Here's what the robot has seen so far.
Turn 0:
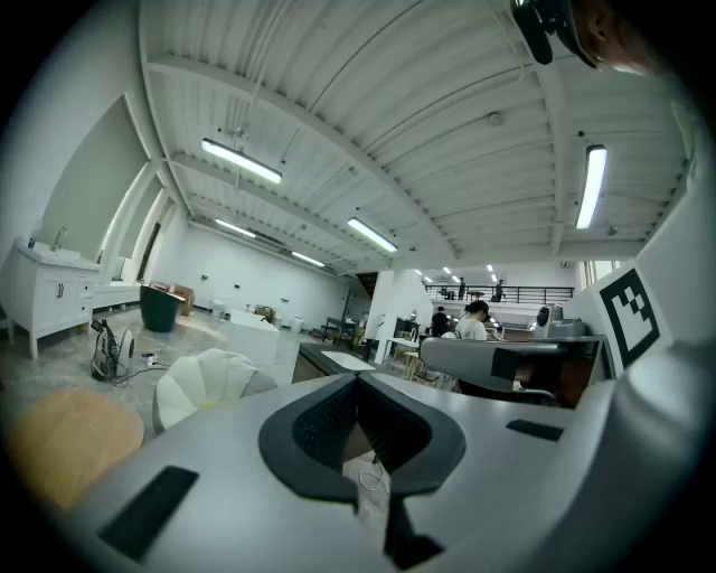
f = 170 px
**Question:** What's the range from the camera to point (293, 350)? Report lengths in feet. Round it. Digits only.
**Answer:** 12

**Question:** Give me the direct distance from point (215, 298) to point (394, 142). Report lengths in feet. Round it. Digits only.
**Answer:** 19

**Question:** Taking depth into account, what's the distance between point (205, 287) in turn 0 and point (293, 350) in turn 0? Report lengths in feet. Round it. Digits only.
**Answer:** 11

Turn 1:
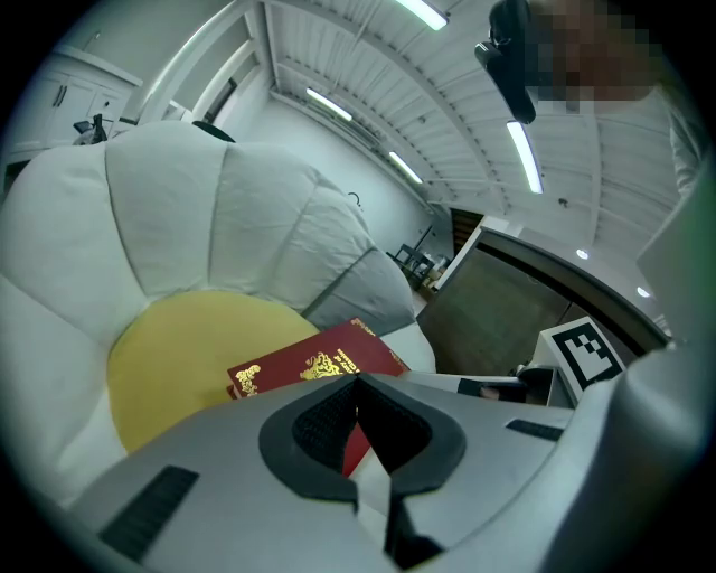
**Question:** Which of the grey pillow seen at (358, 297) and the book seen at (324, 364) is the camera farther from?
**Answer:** grey pillow

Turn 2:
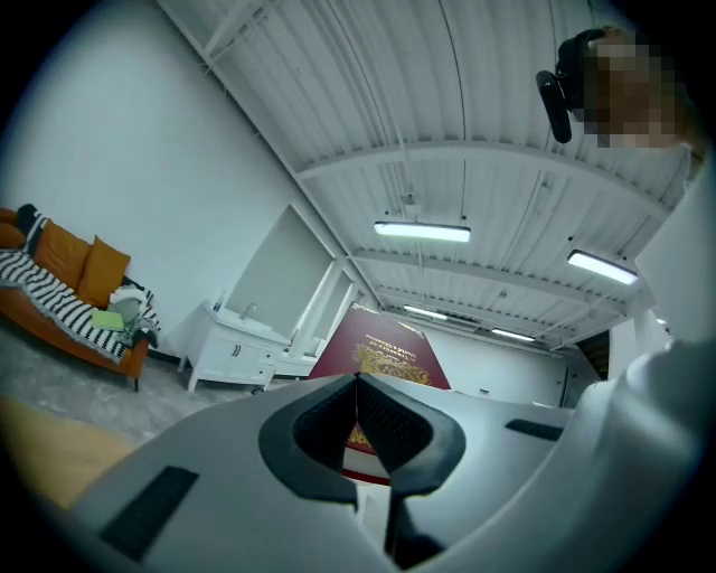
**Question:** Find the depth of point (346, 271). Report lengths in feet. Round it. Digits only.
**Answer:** 13

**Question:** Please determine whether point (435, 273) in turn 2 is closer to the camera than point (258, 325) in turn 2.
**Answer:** no

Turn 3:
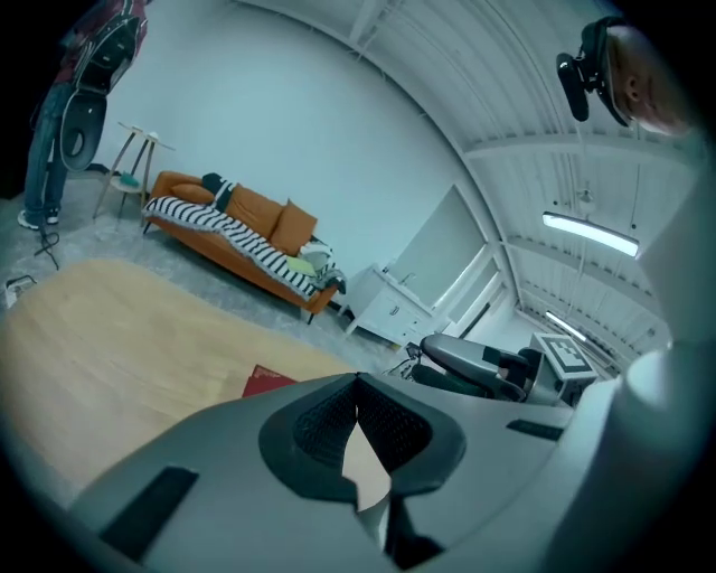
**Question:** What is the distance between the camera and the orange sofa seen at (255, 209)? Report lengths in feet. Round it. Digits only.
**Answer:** 4

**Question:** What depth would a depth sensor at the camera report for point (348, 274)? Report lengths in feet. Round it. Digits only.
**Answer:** 7

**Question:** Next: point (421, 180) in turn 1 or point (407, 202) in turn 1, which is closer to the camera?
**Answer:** point (421, 180) in turn 1

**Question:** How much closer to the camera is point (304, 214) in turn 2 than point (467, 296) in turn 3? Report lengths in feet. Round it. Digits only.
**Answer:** 3

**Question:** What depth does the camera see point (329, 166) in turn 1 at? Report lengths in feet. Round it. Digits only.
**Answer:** 13

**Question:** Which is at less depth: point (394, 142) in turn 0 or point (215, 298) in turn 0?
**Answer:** point (394, 142) in turn 0

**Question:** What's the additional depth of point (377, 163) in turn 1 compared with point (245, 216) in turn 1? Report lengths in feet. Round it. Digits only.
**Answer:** 13

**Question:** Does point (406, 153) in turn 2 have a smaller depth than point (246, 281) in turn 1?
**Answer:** no

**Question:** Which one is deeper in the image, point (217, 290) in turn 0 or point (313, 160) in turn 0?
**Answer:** point (217, 290) in turn 0

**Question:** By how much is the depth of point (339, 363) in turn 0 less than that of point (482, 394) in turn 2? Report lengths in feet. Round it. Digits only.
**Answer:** 7

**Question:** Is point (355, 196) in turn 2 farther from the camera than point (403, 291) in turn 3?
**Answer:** yes

